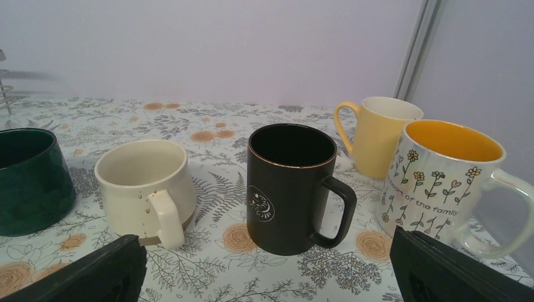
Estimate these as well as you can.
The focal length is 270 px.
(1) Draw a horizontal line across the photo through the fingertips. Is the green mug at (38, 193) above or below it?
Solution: above
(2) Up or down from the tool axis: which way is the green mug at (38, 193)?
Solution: down
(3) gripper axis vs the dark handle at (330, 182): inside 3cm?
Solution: nope
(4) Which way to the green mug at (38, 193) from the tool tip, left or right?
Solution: left
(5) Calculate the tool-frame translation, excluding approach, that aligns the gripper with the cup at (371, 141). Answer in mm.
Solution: 133mm to the right; 73mm down
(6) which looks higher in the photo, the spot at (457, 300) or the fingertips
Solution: the fingertips
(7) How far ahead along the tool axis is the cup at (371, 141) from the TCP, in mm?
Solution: 273mm
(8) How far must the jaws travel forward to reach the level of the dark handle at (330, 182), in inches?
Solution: 5.0in
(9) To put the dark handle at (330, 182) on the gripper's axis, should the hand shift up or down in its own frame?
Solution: down
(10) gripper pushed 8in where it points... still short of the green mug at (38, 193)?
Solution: nope
